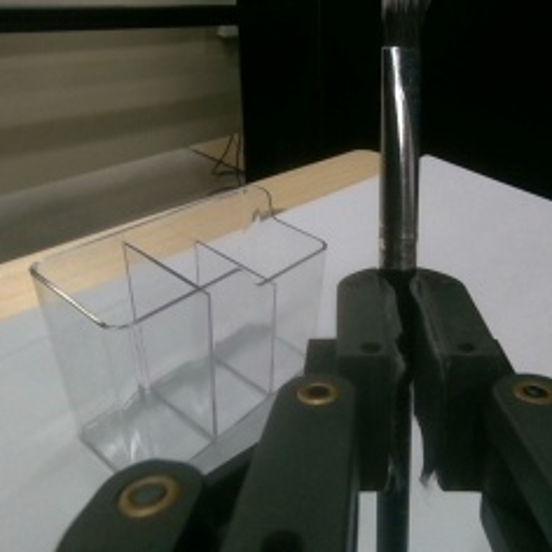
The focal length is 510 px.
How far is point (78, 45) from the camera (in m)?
1.294
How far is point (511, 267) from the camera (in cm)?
44.6
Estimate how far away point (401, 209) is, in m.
0.100
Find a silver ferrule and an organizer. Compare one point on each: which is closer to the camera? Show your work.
Silver ferrule: pixel (401, 59), depth ≈ 9.7 cm
Organizer: pixel (178, 300), depth ≈ 19.5 cm
Compare the depths: 9.7 < 19.5
Answer: silver ferrule
